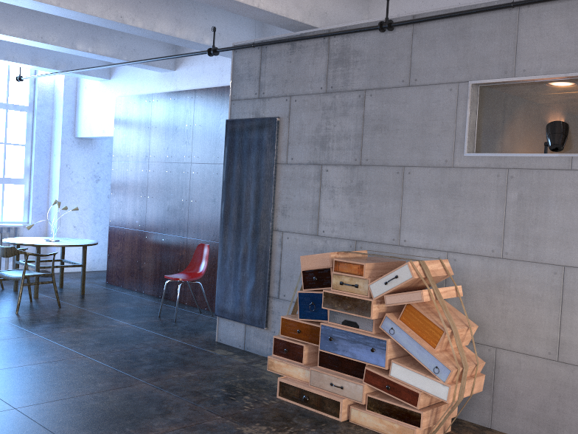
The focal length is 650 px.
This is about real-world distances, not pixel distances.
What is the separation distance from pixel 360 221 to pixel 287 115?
147 cm

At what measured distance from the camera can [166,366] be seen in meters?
6.42

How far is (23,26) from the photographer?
28.1ft

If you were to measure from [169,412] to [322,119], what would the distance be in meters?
3.00

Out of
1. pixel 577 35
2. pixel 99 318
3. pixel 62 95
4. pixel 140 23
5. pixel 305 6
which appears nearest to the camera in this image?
pixel 577 35

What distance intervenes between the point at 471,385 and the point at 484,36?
2700 mm

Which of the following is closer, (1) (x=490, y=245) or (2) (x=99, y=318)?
(1) (x=490, y=245)

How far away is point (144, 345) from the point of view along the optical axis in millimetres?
7233

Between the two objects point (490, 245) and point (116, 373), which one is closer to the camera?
point (490, 245)

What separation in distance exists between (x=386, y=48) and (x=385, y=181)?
1199 mm

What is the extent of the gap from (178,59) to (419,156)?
5622 millimetres

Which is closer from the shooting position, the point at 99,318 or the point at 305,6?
the point at 305,6

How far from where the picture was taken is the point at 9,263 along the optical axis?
39.3 ft

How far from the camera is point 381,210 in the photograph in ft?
19.1

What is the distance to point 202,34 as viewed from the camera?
315 inches

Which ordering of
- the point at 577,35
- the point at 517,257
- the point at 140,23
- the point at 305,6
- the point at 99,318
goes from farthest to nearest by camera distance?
1. the point at 99,318
2. the point at 140,23
3. the point at 305,6
4. the point at 517,257
5. the point at 577,35

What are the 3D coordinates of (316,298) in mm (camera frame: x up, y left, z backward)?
(-677, -233, -5433)

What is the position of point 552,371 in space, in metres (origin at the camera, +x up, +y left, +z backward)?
(-1.13, -1.92, -4.62)

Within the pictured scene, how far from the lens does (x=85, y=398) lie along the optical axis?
5.40m

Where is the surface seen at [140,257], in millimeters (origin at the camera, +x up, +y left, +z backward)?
(-650, 2349, -10670)

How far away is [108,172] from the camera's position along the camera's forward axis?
1295cm

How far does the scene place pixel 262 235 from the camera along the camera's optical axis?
692 cm

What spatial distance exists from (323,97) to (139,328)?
3684 millimetres
